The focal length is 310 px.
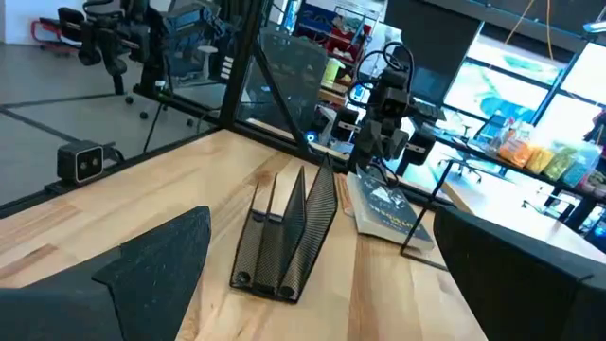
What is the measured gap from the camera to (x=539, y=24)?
10.906ft

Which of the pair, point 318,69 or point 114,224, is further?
point 318,69

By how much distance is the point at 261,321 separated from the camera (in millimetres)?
310

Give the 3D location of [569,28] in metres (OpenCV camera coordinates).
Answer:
(2.884, -1.512, 3.285)

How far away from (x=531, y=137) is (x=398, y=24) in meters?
2.06

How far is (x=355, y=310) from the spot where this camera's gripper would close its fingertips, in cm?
30.0

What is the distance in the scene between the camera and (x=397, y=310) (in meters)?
0.39

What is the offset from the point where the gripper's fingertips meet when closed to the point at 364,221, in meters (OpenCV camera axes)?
(0.097, 0.069, 0.419)

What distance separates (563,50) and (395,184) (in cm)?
393.6

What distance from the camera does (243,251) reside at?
1.291ft

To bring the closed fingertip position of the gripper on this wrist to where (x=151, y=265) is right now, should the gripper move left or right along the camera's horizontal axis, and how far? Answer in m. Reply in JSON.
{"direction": "left", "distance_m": 0.045}

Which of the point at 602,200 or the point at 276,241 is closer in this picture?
the point at 276,241

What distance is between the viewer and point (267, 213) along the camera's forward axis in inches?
19.17

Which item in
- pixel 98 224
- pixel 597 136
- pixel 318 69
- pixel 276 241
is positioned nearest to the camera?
pixel 98 224

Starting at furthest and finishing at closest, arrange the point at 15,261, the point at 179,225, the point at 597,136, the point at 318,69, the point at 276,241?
1. the point at 597,136
2. the point at 318,69
3. the point at 276,241
4. the point at 15,261
5. the point at 179,225

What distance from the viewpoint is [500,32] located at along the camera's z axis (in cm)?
340.9

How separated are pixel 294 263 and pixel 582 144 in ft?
8.39

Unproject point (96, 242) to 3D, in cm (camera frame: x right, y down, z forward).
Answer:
(-22.2, 7.9, 33.1)

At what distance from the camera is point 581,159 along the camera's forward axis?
6.720 feet

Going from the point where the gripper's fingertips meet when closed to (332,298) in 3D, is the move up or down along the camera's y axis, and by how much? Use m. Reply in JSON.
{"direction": "down", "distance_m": 0.137}

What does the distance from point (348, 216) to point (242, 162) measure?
0.24 meters

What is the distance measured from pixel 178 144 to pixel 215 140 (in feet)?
0.33

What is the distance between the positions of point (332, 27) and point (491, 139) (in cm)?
201.7

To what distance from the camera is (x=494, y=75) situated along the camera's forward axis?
3.50 m

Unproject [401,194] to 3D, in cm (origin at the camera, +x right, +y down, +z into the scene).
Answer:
(22.8, 5.7, 70.7)

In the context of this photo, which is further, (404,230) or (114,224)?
(404,230)

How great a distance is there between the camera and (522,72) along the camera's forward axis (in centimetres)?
345.4
